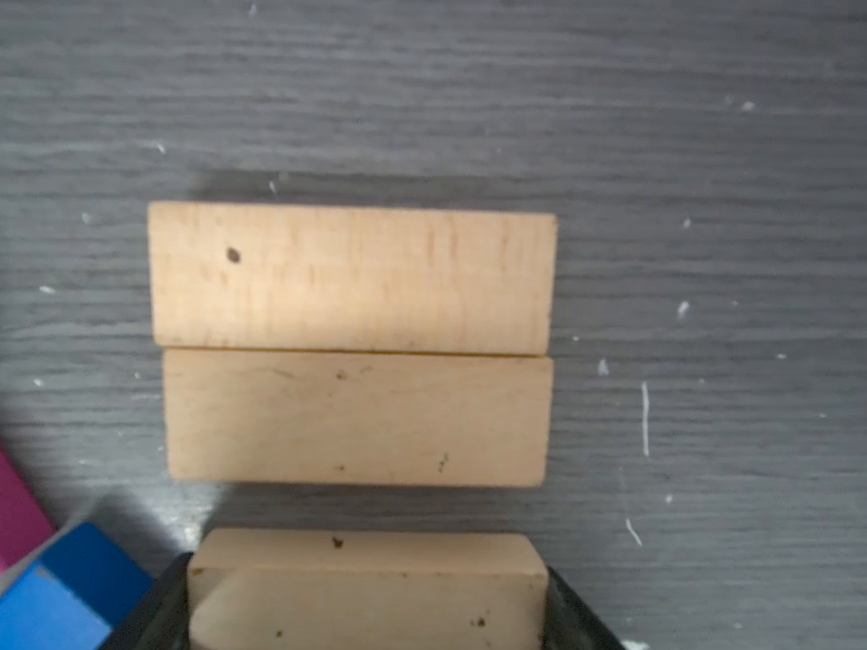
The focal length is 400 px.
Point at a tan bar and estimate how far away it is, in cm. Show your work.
Location: (365, 609)
Opposite edges: (188, 601), (546, 608)
Size in the image = √((546 - 188)² + (608 - 601)²) = 358 px
Real size ≈ 7.1 cm
Depth = focal length · real size / size in the image = 400 · 7.1 / 358 = 7.9 cm
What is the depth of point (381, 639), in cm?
7.8
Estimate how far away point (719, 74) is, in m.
0.081
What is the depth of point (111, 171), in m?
0.084
